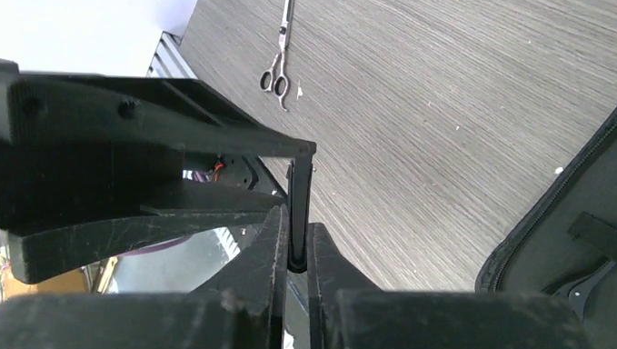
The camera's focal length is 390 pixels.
What's the camera depth reading for the surface at (238, 220)?
A: 12 inches
B: 19 inches
C: 7 inches
D: 30 inches
=> C: 7 inches
Does the surface at (28, 6) or the surface at (176, 223) sit farther from the camera?
A: the surface at (176, 223)
B: the surface at (28, 6)
=> B: the surface at (28, 6)
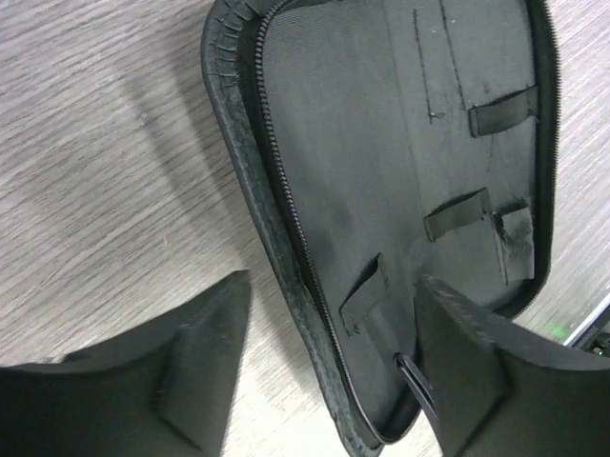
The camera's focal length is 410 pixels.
What's the camera depth reading for the surface at (390, 203)?
A: 8 inches
B: 35 inches
C: 4 inches
D: 17 inches
=> A: 8 inches
Does the surface at (158, 116) or the surface at (316, 416) sit farther from the camera?
A: the surface at (316, 416)
B: the surface at (158, 116)
=> A: the surface at (316, 416)
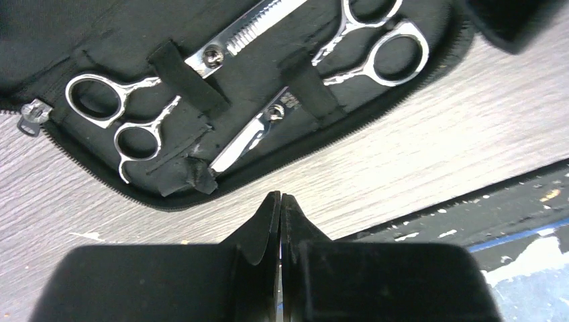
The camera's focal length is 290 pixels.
What's the camera depth reading for the surface at (269, 257)?
A: 3 inches
B: 2 inches
C: 1 inch
=> A: 3 inches
Does the surface at (51, 15) or the surface at (17, 154) sit farther from the camera?
A: the surface at (17, 154)
B: the surface at (51, 15)
=> A: the surface at (17, 154)
